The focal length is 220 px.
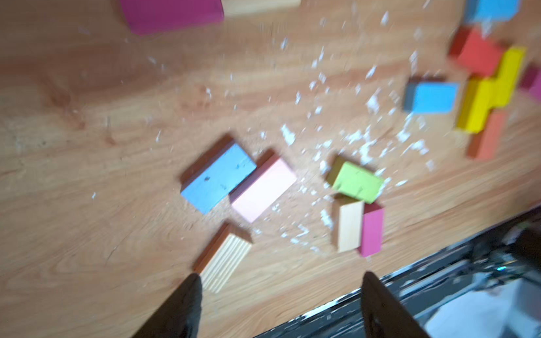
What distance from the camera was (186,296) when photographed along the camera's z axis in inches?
3.40

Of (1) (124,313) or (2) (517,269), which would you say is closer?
(1) (124,313)

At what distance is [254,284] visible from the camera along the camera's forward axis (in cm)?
25.2

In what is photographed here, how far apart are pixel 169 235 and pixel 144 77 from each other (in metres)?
0.127

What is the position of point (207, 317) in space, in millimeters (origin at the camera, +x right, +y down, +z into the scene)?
(-68, 151, 249)

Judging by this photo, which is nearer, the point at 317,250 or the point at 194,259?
the point at 194,259

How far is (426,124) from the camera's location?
24.8 centimetres

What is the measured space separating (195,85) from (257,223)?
0.134m

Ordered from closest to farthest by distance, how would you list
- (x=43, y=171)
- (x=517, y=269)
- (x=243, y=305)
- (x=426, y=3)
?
(x=43, y=171)
(x=426, y=3)
(x=243, y=305)
(x=517, y=269)

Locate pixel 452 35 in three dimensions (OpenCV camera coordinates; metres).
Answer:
(0.193, -0.133, 0.218)

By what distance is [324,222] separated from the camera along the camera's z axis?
25.2 centimetres

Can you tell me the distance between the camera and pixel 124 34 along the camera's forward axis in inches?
5.88

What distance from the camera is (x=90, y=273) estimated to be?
0.196m

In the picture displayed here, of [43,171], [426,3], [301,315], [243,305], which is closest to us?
[43,171]

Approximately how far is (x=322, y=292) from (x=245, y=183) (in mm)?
185

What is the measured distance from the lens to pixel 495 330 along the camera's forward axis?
0.499 m

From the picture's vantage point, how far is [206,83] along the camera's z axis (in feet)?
0.567

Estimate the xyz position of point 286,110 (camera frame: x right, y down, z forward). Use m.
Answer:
(0.015, -0.050, 0.196)

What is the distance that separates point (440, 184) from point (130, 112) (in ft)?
1.177

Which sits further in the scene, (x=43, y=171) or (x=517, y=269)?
(x=517, y=269)

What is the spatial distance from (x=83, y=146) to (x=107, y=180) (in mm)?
28

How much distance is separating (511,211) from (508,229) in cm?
3.4

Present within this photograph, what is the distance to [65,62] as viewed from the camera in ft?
0.479
